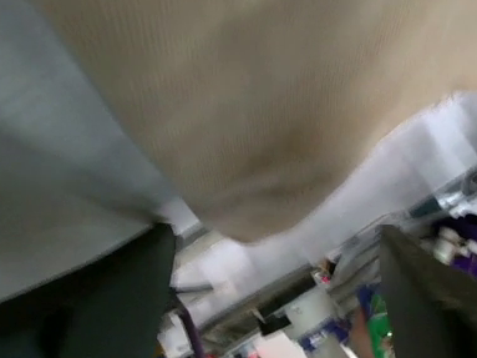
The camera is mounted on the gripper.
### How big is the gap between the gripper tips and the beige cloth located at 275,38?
0.079 m

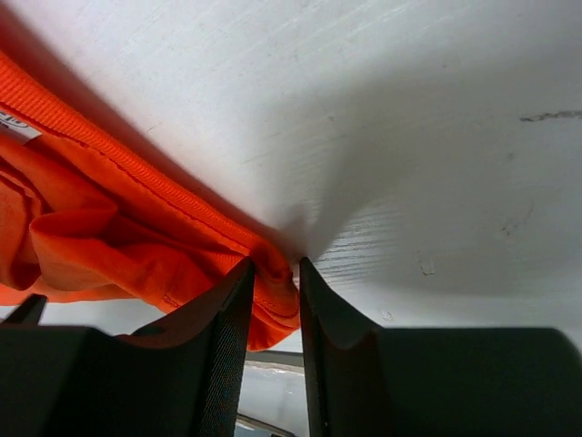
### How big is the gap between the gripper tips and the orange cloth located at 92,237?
0.077 m

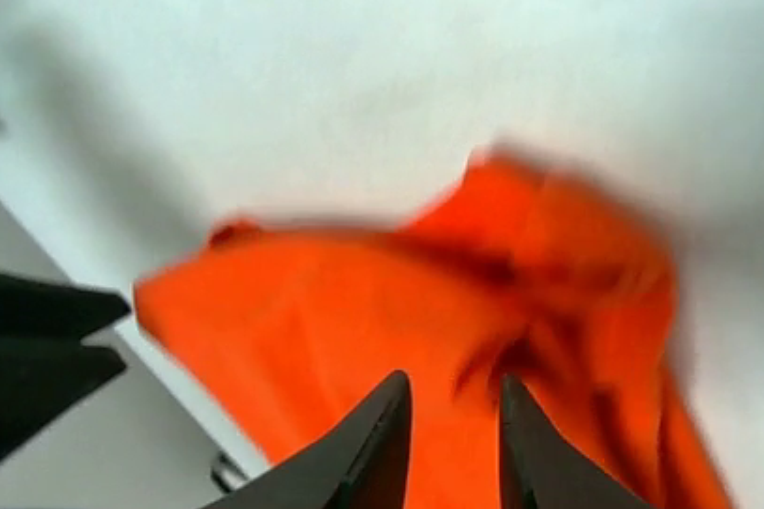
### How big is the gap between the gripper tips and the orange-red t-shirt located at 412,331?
0.055 m

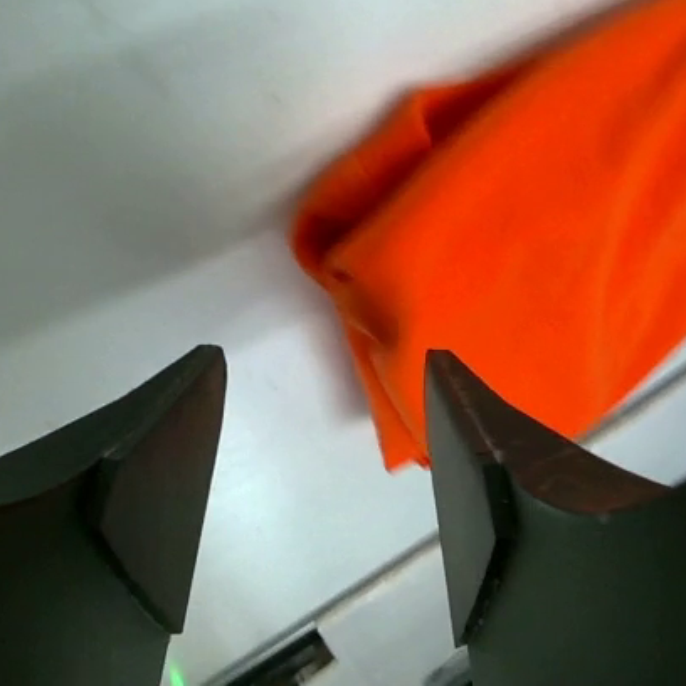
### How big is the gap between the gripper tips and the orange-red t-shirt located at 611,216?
0.125 m

